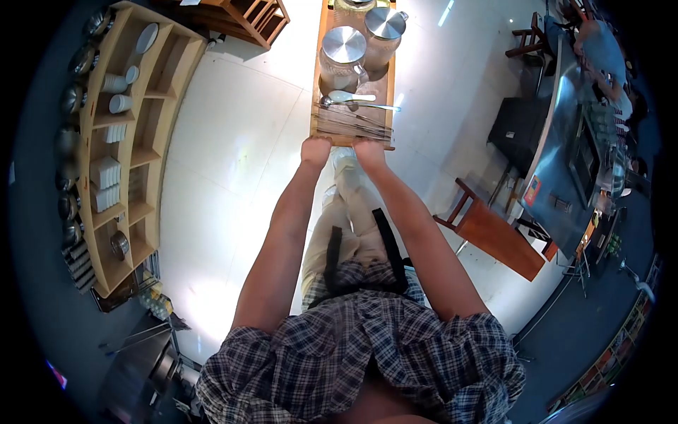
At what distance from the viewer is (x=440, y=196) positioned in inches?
55.08

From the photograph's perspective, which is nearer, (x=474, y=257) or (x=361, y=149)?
(x=361, y=149)

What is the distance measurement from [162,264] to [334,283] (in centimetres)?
215.4

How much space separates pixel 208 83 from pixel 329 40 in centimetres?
123.1

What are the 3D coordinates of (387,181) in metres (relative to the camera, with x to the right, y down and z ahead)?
(0.107, -0.049, 0.460)

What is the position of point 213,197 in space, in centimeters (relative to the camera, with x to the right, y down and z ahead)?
(-88.8, -4.7, 136.0)

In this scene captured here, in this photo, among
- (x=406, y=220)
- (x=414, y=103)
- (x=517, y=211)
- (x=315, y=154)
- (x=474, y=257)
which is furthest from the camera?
(x=474, y=257)

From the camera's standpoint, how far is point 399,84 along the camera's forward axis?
1187 millimetres

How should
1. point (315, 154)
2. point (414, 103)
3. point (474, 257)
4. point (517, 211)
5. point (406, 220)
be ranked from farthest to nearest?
point (474, 257), point (517, 211), point (414, 103), point (315, 154), point (406, 220)

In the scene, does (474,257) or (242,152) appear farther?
(474,257)

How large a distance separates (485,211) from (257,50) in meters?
1.66

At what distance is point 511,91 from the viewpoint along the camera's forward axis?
1.09m

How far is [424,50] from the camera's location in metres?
1.05

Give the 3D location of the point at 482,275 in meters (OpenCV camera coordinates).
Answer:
(1.491, 0.738, 1.789)

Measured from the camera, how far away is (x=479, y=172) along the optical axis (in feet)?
4.49

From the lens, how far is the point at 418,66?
3.646 ft

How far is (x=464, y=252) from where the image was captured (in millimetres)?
1645

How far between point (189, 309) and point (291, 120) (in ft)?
7.51

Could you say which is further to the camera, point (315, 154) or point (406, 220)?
point (315, 154)

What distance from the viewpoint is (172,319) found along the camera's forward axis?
1.77m

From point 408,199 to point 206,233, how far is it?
5.352 ft

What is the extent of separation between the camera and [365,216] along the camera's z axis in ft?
2.38

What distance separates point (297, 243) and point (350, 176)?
2.381 ft
